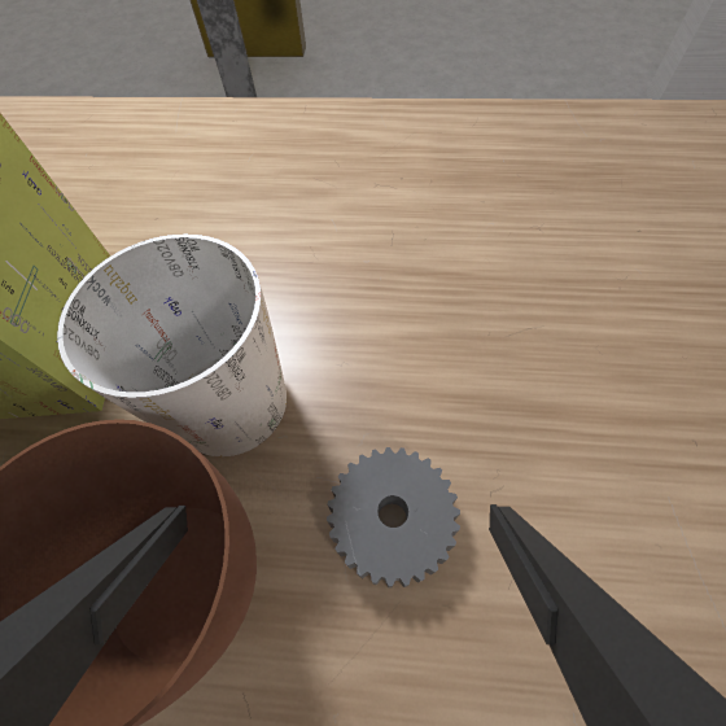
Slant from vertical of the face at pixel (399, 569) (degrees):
90
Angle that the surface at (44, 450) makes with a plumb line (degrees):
2
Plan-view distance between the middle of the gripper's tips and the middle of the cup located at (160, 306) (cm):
9.1
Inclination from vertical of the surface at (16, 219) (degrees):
0
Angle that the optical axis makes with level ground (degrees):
60
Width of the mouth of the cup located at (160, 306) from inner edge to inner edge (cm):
6.6
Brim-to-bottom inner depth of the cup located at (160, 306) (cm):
7.8
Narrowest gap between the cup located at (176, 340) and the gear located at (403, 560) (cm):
4.1
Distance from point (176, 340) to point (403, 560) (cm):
14.2
